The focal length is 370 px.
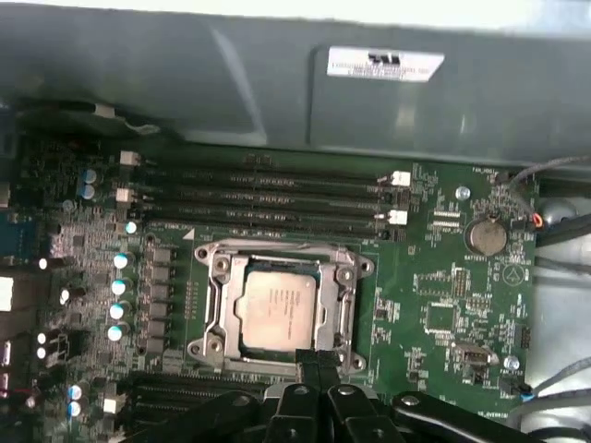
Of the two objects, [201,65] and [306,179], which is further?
[306,179]

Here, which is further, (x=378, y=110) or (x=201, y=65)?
(x=378, y=110)

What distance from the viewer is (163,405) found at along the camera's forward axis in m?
0.210

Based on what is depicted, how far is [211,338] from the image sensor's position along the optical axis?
0.209 m

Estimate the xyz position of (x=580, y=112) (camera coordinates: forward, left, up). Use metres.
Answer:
(0.122, -0.096, 0.039)

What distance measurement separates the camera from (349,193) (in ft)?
0.689

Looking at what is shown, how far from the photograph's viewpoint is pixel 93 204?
21.7 cm

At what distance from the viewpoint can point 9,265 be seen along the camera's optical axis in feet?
0.686

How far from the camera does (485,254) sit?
20.4 cm

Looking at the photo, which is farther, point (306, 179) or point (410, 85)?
point (306, 179)

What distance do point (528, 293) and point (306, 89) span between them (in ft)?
0.588

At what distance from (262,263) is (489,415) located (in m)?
0.159

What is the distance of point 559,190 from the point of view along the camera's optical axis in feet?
0.737

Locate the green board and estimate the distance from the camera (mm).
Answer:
(443,315), 211 mm

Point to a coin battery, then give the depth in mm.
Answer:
[486,236], 205 mm

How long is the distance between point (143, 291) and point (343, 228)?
123 mm

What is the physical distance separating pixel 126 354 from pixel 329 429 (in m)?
0.157

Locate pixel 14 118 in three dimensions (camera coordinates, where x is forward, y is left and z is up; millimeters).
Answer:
(161, 126, 48)

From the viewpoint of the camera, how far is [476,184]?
0.694 ft
